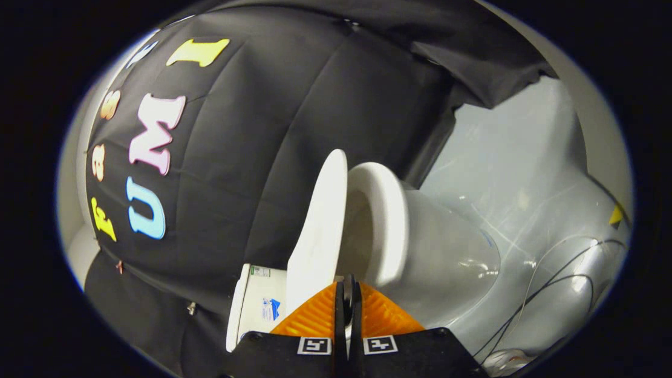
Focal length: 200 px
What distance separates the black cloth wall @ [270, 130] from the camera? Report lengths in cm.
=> 65.8 cm
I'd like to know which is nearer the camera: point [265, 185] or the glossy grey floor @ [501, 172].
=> the glossy grey floor @ [501, 172]
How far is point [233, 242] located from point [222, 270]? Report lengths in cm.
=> 23.4 cm
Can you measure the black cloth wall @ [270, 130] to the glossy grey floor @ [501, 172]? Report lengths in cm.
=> 74.9 cm
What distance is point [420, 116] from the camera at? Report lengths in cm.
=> 73.4 cm
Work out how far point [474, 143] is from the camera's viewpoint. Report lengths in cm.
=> 54.0 cm
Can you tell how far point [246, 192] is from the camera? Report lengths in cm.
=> 71.5 cm
